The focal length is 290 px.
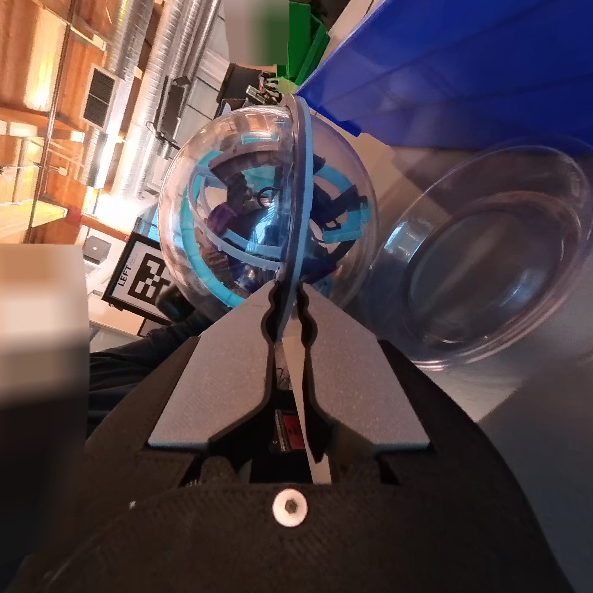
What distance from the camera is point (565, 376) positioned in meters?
0.097

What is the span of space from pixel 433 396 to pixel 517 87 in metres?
0.103

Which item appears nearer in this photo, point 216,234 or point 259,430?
point 259,430

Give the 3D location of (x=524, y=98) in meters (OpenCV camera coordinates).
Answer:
(0.077, -0.067, 0.103)

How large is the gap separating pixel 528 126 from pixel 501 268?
57 millimetres

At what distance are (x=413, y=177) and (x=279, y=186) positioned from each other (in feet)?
0.453

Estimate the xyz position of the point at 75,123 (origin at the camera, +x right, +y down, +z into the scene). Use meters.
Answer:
(-3.347, -2.591, 4.363)

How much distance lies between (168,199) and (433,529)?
17.4cm

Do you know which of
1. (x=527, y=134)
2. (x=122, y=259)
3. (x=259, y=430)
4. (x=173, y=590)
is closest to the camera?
(x=173, y=590)

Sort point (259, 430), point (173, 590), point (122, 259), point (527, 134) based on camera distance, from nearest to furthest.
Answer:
point (173, 590)
point (259, 430)
point (527, 134)
point (122, 259)

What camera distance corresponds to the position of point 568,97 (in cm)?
9.2

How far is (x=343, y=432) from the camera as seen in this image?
2.60 inches

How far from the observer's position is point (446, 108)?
14.2cm

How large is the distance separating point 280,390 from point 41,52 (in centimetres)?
532.4

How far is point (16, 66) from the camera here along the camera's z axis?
3277 millimetres

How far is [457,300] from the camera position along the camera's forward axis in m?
0.147

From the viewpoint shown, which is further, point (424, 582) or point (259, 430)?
point (259, 430)

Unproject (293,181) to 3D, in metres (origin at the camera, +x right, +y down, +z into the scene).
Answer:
(-0.002, -0.050, 0.128)

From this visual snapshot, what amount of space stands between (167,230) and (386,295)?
0.143 m

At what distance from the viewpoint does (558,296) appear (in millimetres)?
109

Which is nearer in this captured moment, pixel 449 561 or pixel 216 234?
pixel 449 561

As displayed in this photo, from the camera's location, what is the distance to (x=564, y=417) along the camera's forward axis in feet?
0.303

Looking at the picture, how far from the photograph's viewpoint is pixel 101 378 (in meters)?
0.445
